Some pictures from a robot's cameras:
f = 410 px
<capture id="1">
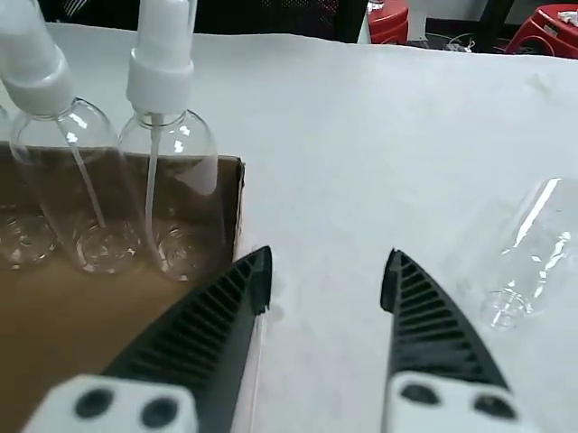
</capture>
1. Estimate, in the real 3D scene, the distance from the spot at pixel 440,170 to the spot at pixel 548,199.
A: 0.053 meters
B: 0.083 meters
B
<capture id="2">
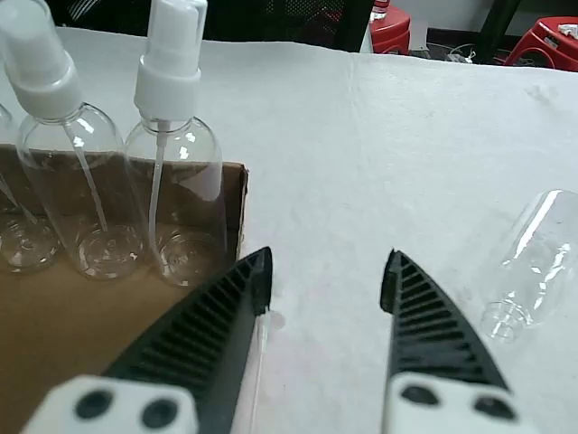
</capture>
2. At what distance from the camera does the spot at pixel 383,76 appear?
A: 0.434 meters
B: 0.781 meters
A
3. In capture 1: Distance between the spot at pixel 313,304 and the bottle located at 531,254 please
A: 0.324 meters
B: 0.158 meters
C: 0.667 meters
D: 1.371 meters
B
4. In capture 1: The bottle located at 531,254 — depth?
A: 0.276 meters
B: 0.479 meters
A
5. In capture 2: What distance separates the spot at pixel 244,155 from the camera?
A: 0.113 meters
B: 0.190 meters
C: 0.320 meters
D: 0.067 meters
C
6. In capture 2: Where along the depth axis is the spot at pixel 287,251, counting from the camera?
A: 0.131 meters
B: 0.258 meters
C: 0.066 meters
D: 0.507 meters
B
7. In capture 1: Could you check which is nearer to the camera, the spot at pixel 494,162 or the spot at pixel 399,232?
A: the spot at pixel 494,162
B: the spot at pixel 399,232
B
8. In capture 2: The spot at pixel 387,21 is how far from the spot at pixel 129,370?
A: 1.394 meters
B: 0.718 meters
A
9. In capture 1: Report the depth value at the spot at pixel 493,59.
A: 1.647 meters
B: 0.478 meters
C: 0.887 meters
B
